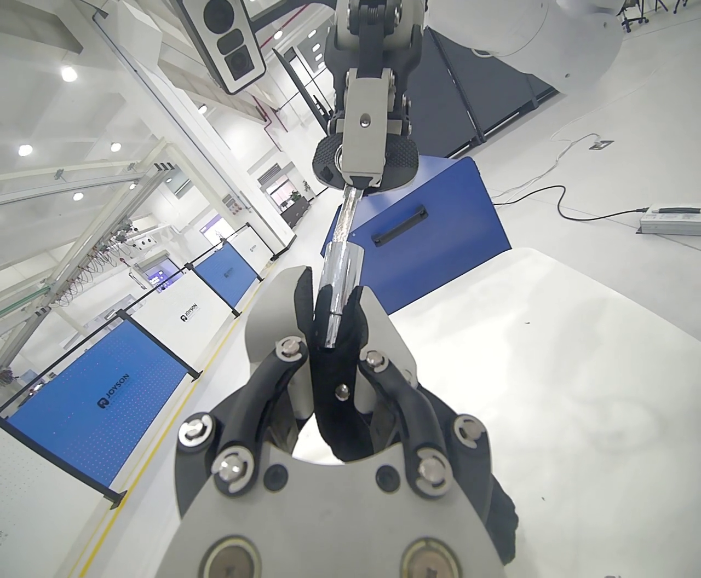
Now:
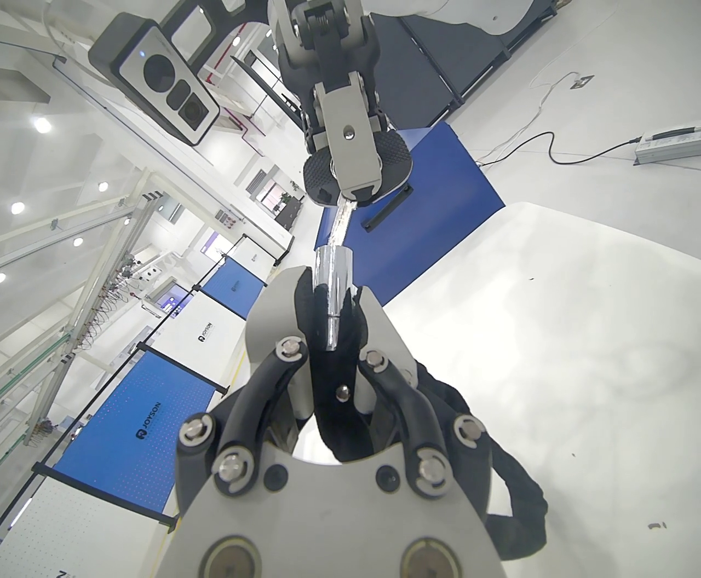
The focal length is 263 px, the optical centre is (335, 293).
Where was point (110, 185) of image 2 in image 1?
[123, 147]
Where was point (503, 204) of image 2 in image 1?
[509, 246]
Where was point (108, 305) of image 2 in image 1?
[95, 266]
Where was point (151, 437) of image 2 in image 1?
[113, 408]
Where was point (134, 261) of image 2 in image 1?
[131, 228]
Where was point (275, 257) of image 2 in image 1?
[273, 251]
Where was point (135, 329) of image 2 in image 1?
[117, 295]
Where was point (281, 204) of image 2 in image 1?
[290, 202]
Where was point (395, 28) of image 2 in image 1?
[434, 54]
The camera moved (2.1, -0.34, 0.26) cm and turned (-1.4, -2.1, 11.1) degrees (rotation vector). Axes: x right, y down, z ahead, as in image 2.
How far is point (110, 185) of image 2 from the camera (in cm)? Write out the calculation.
Same point in image 1: (123, 147)
Lens distortion: too large to triangulate
Depth ~ 491.3 cm
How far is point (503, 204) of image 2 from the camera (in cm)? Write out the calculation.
Same point in image 1: (509, 246)
Lens distortion: small
Corrected for the turn = (509, 246) rotated by (1.4, 2.1, -11.1) degrees = (511, 203)
Disparity in x = 511 - 503 = 8 px, too small to triangulate
Depth ~ 61.4 cm
